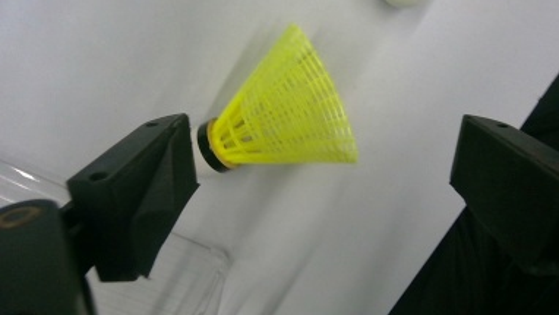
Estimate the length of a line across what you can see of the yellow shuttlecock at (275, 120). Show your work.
Actual size ≈ 5.0 cm
Edges: (270, 49), (278, 161)
Size in pixels = √((278 − 270)² + (161 − 49)²) = 112 px
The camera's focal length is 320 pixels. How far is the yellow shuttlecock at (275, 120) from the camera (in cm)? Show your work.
Depth = focal length × actual size / size in pixels = 320 × 5.0 / 112 = 14.3 cm
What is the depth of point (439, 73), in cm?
17.4
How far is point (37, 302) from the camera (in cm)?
4.6
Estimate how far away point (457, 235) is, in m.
0.257
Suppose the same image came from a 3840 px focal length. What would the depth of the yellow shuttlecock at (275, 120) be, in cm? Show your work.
Depth = focal length × actual size / size in pixels = 3840 × 5.0 / 112 = 171.4 cm
